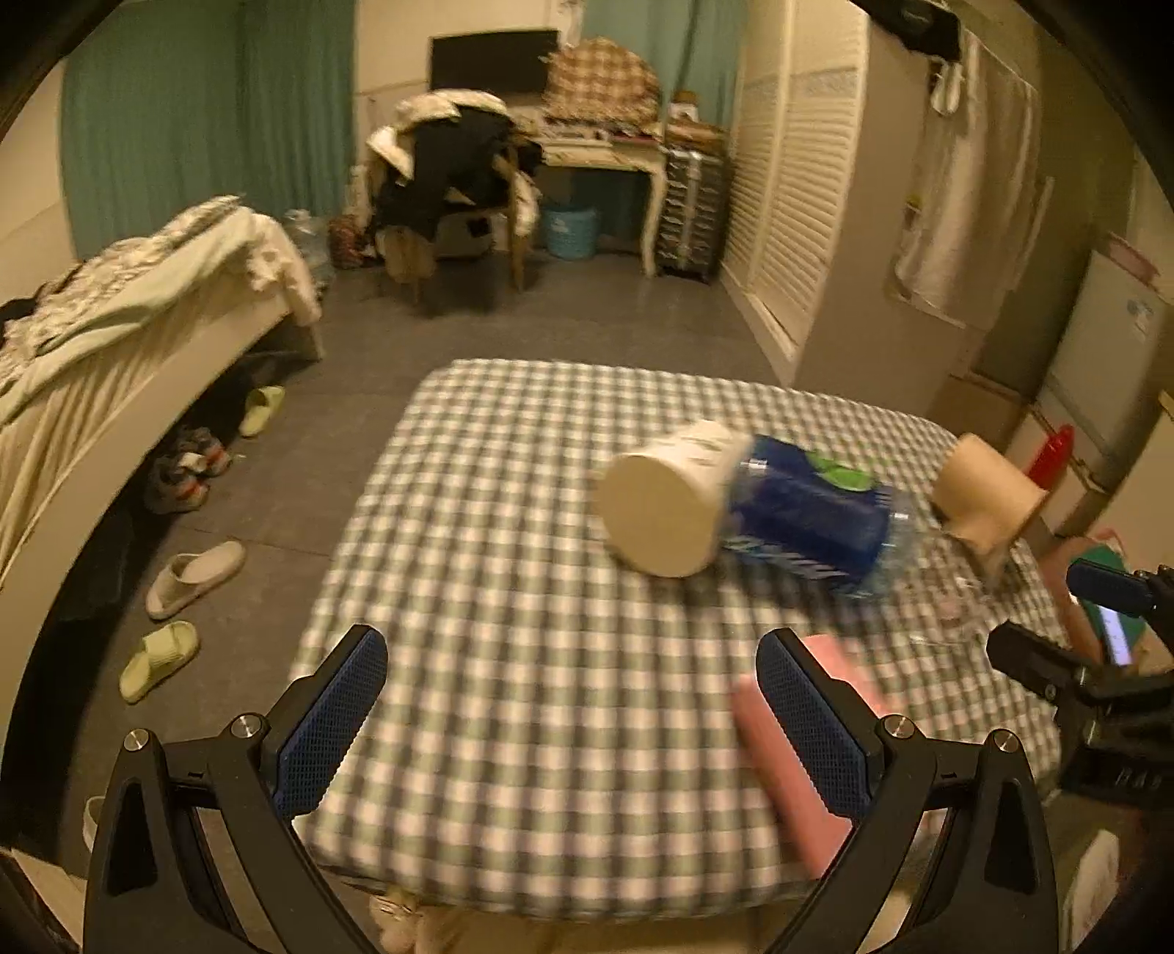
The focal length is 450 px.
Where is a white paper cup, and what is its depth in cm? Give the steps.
Position in the image: (662, 494)
Opposite edges: (605, 472), (725, 511)
Apparent size = √((725 - 605)² + (511 - 472)²) = 126 px
True size ≈ 6.3 cm
Depth = focal length × true size / apparent size = 450 × 6.3 / 126 = 22.5 cm
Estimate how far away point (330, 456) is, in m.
1.064
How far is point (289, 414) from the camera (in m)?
1.187
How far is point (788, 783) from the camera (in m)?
0.147
